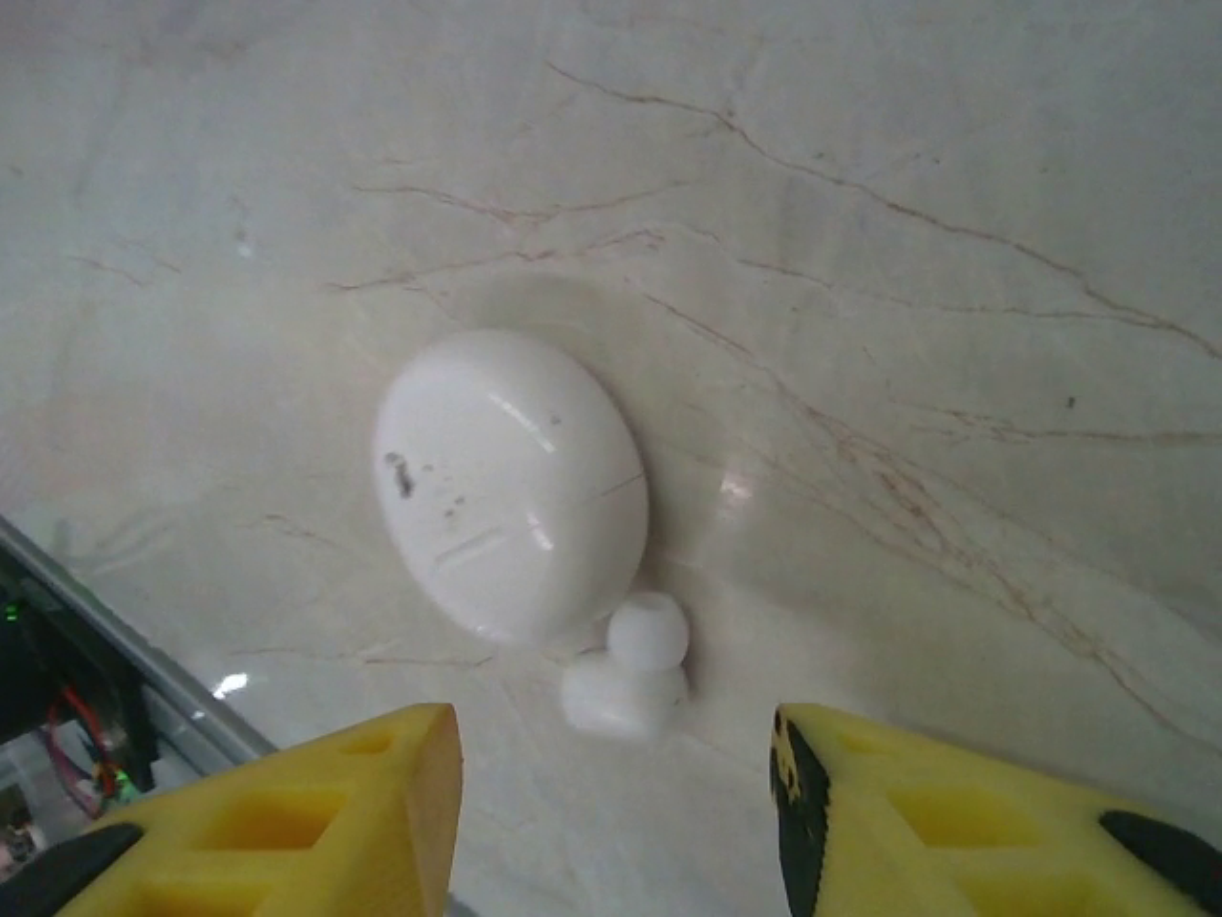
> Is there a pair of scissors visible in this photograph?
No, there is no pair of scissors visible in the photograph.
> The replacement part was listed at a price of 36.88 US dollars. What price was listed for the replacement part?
36.88 US dollars
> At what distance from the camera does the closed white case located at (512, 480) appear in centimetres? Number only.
10.0
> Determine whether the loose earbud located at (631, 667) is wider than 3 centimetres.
No.
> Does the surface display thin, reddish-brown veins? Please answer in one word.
Yes
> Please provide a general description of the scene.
A smooth, white, oval object with a few dark marks rests on a pale, marble-patterned surface, with a smaller rounded white item beside it. Two yellow gripper fingers with black patches extend in from the bottom of the view. Some dark equipment and coloured wires are visible at the lower left.
